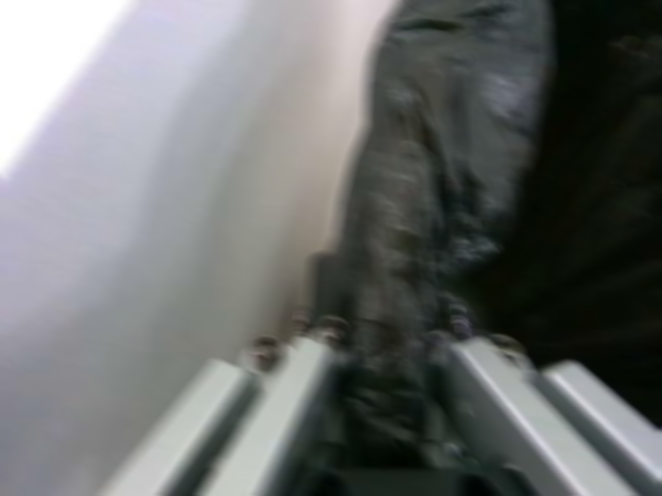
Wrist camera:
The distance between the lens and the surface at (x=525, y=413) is 7.0cm.
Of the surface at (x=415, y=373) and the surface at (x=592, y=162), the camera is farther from the surface at (x=592, y=162).
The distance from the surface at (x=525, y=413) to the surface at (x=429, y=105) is 6.6cm.
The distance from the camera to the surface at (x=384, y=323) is 9.0cm.
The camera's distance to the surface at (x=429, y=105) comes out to 9.9cm.
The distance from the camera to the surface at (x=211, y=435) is 7.4cm.
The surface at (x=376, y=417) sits 8.9cm from the camera.
